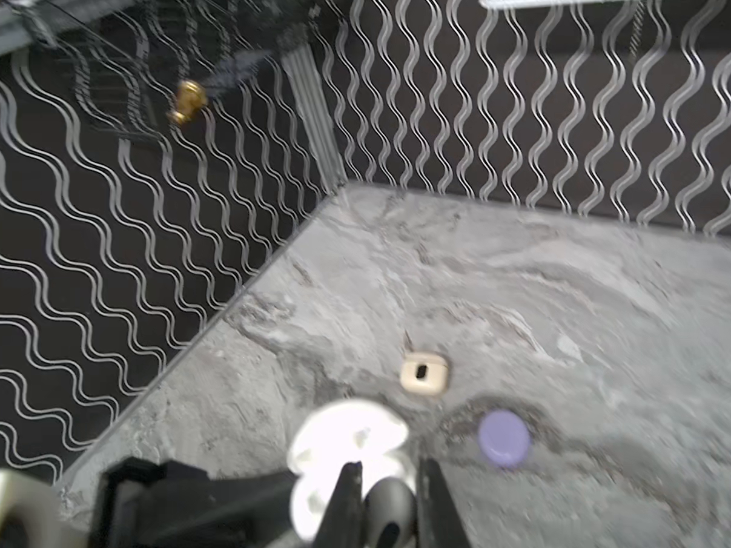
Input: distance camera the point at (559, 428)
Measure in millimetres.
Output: 401 mm
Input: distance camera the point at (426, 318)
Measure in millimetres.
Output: 537 mm
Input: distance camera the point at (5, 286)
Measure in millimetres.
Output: 461 mm
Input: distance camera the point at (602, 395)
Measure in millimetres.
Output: 412 mm
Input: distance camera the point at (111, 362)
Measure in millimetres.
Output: 579 mm
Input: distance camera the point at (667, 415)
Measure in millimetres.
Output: 384 mm
